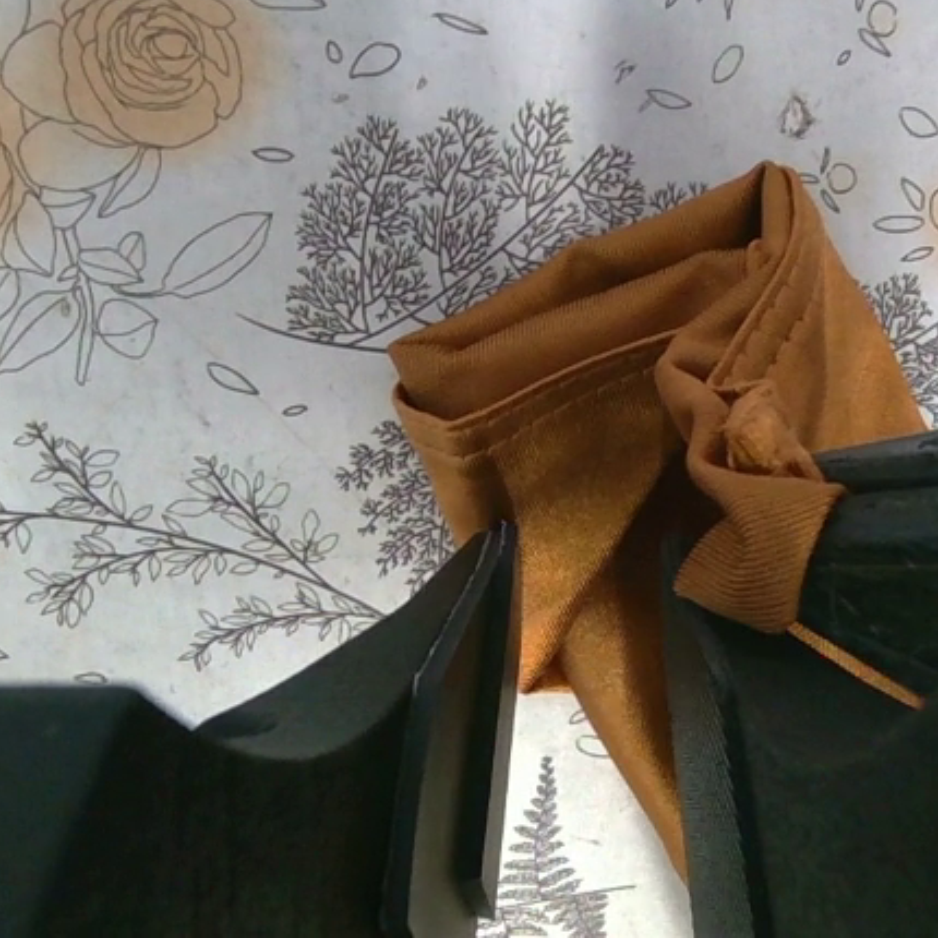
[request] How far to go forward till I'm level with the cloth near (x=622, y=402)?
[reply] Around 0.6 inches to go.
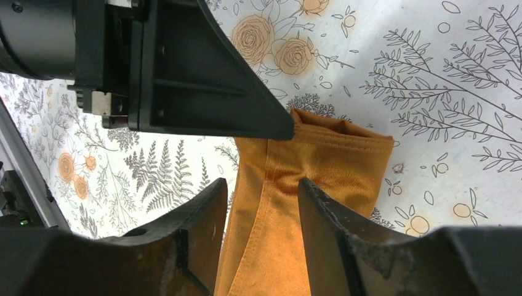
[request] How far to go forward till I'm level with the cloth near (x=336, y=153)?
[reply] Around 0.9 inches to go.
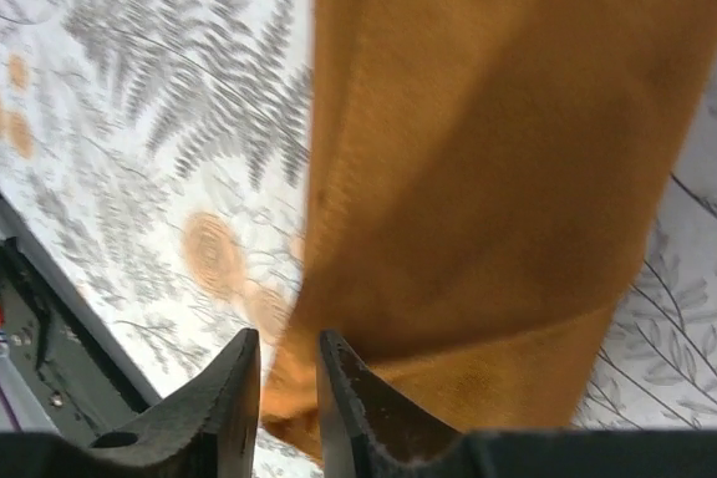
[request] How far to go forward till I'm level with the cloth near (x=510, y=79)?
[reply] Around 1.5 inches to go.
